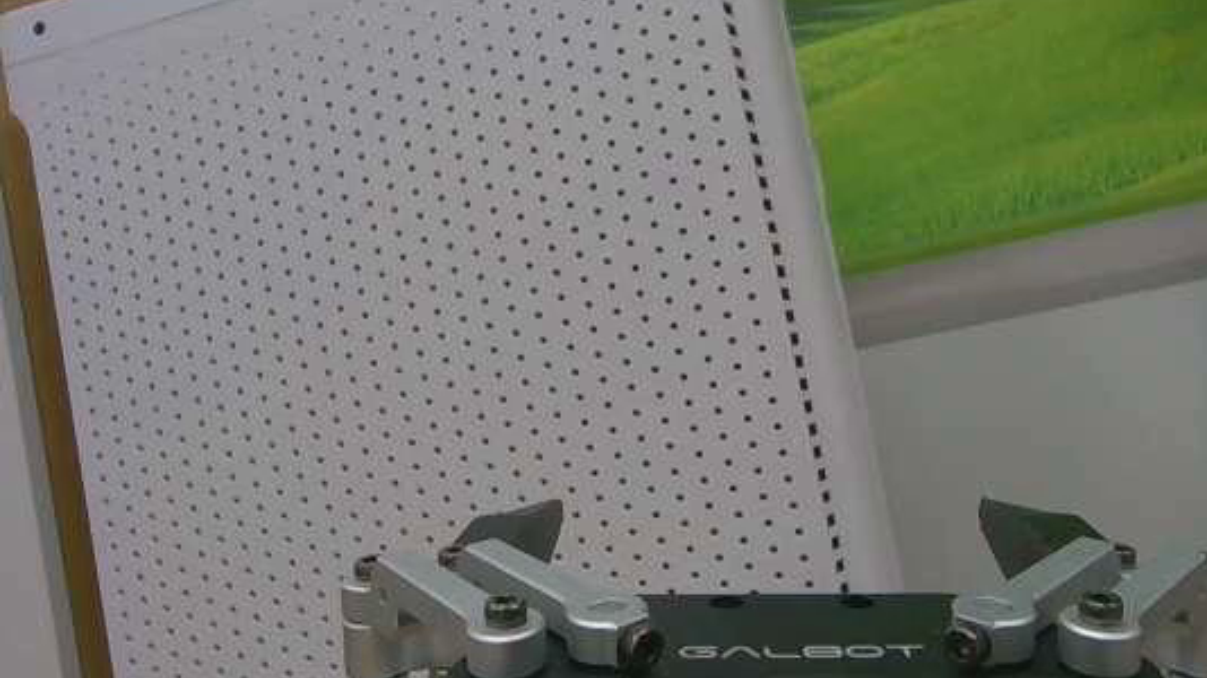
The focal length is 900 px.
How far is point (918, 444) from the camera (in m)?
1.03
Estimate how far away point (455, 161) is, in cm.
57.4
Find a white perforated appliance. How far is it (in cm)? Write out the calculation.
Pixel: (430, 197)
Edges: (74, 421), (833, 263)
Size in the image = √((833 − 74)² + (421 − 263)²) = 775 px
True size ≈ 54.1 cm
Distance from the camera = focal length × true size / size in the image = 900 × 54.1 / 775 = 62.8 cm
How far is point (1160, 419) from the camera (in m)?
0.98
